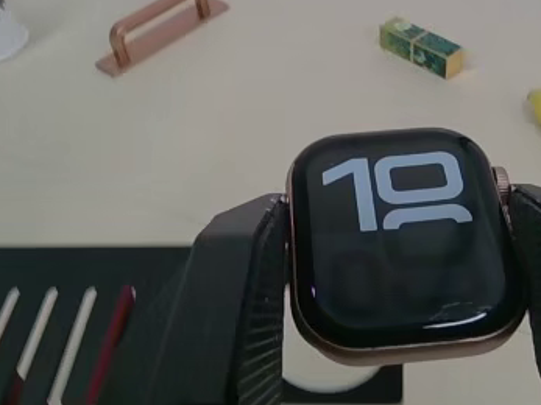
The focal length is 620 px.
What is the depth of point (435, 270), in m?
0.09
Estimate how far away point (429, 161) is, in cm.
10.4
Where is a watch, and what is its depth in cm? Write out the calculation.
Position in the image: (406, 271)
Edge pixels: (293, 255), (510, 237)
Size in the image = sqrt((510 - 293)**2 + (255 - 237)**2) = 218 px
Actual size ~ 3.4 cm
Depth = focal length * actual size / size in the image = 620 * 3.4 / 218 = 9.7 cm
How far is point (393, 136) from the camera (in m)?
0.11
